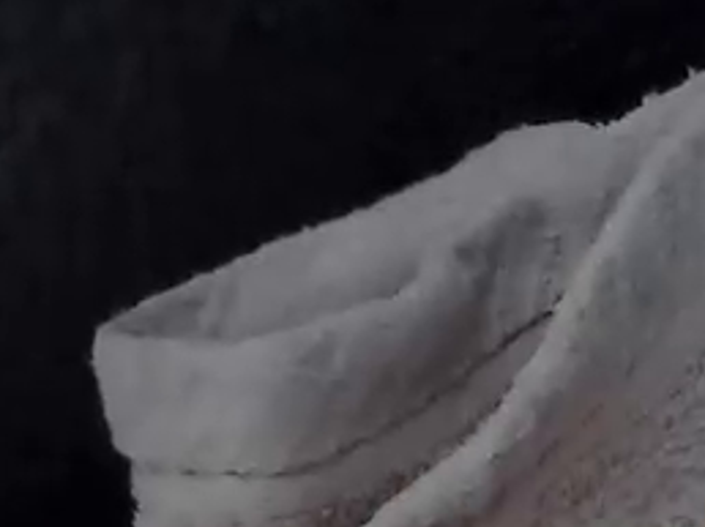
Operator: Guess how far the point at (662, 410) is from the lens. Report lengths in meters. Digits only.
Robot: 0.159
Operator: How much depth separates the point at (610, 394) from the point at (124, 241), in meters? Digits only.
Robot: 0.115
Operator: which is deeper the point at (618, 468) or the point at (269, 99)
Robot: point at (269, 99)
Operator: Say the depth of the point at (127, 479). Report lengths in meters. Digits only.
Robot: 0.254
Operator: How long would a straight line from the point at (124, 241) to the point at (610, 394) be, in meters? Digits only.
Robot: 0.135
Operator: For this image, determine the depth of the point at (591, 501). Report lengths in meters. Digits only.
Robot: 0.160
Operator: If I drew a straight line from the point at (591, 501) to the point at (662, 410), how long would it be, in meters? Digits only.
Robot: 0.012
